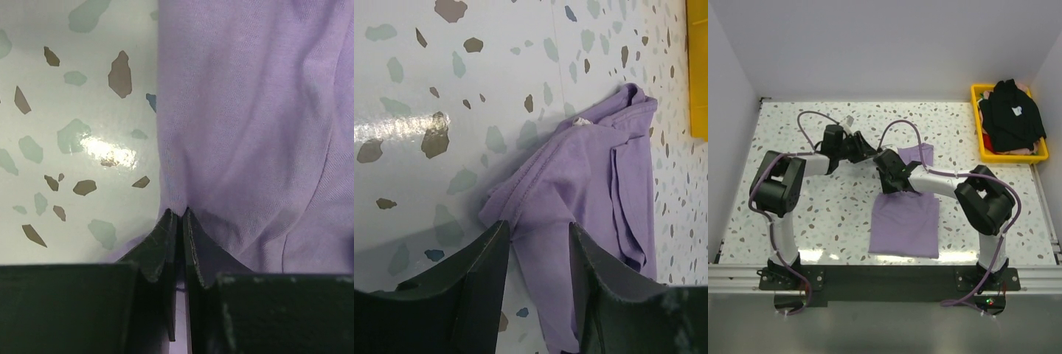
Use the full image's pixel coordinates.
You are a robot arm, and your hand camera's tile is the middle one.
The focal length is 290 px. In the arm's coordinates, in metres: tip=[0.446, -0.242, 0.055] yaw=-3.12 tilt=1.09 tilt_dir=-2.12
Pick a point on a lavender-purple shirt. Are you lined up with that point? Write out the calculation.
Lavender-purple shirt: pixel (601, 184)
Going straight down, the gripper lands at: (487, 218)
Error right in the picture: about 0.108 m
Error up in the picture: about 0.020 m
Picture right, in the arm's axes = (cos(yaw), sin(yaw)) = (cos(-3.12), sin(-3.12)) = (-1.000, -0.022)
Picture up, in the arm's axes = (-sin(yaw), cos(yaw)) = (0.022, -1.000)
Move = error right * picture right + error up * picture up = 0.108 * (-1.000, -0.022) + 0.020 * (0.022, -1.000) = (-0.108, -0.022) m
Goal = tip + move = (0.446, -0.242) + (-0.108, -0.022) = (0.338, -0.264) m
Distance to move = sqrt((-0.108)^2 + (-0.022)^2) = 0.110 m
Lined up (within 0.02 m)? 0.110 >= 0.02, so no
